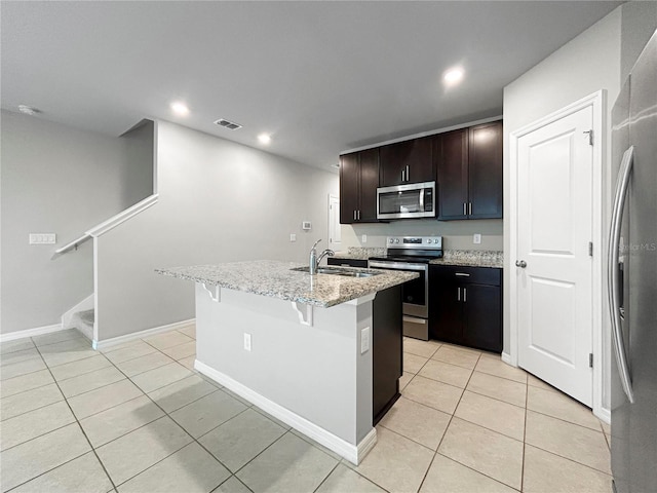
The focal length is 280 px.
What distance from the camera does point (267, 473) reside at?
1.40 metres

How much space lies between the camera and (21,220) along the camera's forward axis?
10.6 ft

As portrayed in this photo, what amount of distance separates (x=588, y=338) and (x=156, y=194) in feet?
14.0

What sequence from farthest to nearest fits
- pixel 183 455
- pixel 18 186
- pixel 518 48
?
pixel 18 186, pixel 518 48, pixel 183 455

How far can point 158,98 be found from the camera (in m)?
2.80

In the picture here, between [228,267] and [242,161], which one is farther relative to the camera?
[242,161]

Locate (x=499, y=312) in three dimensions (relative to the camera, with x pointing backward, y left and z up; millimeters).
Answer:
(-2762, -1679, -650)

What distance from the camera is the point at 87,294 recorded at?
3.78 m

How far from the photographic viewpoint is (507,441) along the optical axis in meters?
1.61

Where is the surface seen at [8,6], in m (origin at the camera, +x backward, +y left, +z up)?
(-1.68, 1.91, 1.43)

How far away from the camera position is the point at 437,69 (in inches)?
91.4

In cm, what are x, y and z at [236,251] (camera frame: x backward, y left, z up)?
(-425, 139, -7)

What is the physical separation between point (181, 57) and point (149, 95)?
0.85 metres

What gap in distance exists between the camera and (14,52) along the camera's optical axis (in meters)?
2.10

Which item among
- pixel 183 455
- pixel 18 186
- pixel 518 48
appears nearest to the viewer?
pixel 183 455

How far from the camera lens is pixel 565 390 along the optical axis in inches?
81.2

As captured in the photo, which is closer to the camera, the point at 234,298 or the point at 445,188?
the point at 234,298

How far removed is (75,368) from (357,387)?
2683 mm

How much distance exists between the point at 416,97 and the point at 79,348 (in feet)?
14.2

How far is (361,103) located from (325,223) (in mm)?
3250

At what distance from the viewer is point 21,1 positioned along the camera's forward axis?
1646mm

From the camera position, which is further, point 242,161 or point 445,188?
point 242,161

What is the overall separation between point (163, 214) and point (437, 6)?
3345 mm
